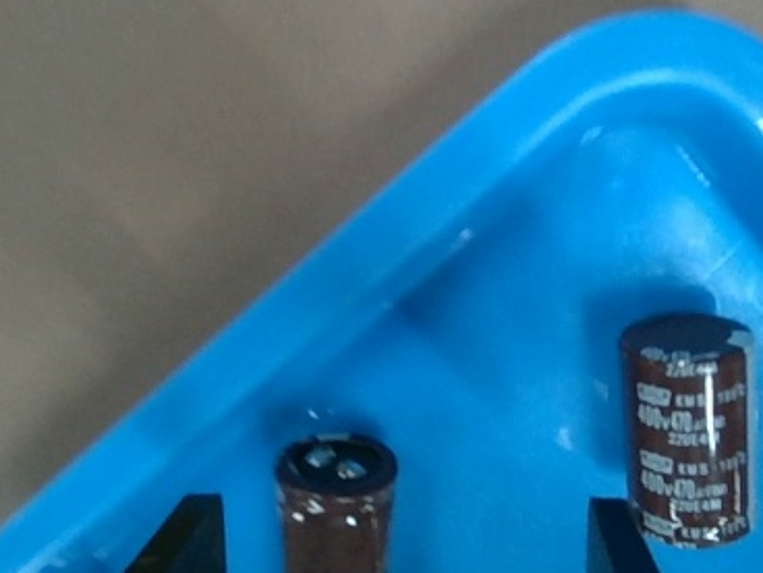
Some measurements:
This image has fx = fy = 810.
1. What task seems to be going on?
A gripper seems to be picking up or placing capacitors in a tray.
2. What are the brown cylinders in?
The brown cylinders are in a blue tray.
3. Where does the capacitor seen at (x=336, y=565) sit, left or right, with respect to the gripper?
Left
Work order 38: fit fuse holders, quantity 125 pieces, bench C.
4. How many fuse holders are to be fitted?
125 pieces
5. If the hand keeps moving straight where it points, how far until the fingertips are level with the capacitor seen at (x=336, y=565)? Round it.
2 centimeters
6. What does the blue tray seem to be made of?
Smooth plastic
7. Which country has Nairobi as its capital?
Nairobi is the capital of Kenya.
